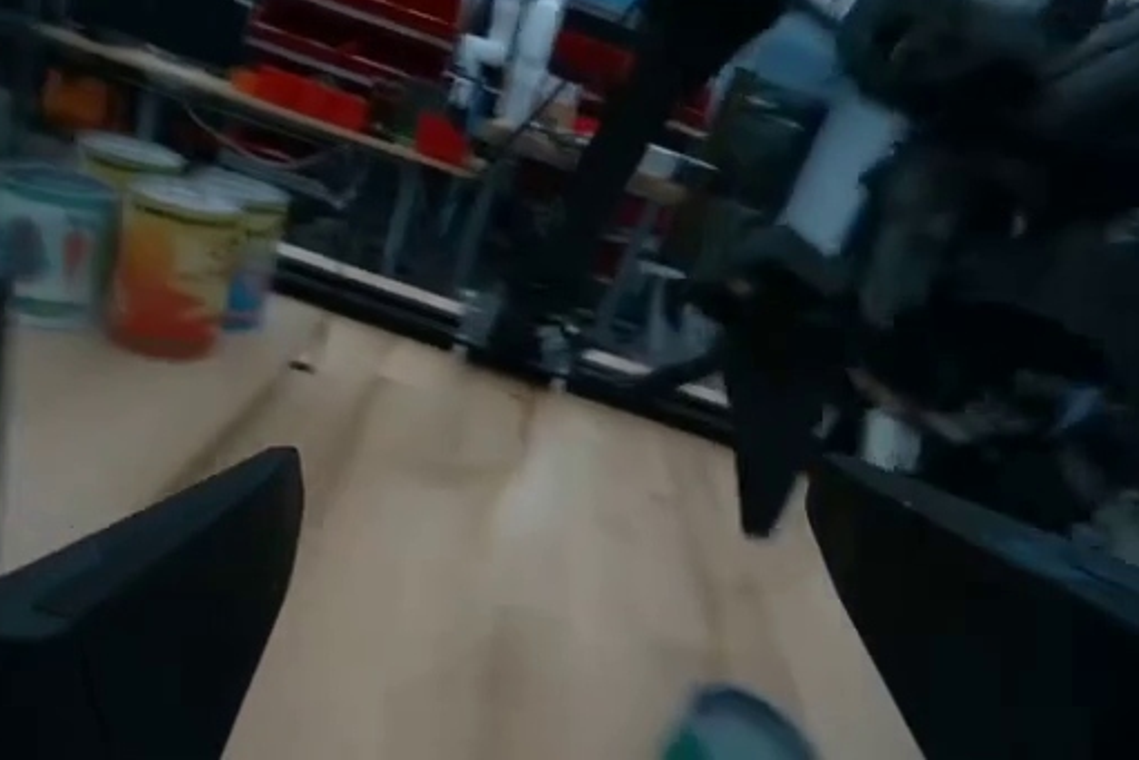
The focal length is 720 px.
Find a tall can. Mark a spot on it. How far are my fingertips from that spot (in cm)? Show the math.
Where the fingertips would meet: pixel (573, 492), depth: about 11.0 cm
Tall can: pixel (261, 195), depth: about 51.5 cm
Ahead = object depth - fingertip depth = 51.5 - 11.0 = 40.5 cm
Right of the fingertips: about -18.5 cm
Down from the fingertips: about -14.1 cm
Straight-line distance = sqrt(ahead^2 + right^2 + down^2) = sqrt(40.5^2 + (-18.5)^2 + (-14.1)^2) = 46.7 cm
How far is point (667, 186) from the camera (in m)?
2.533
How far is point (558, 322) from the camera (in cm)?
78.1
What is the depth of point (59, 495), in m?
0.313
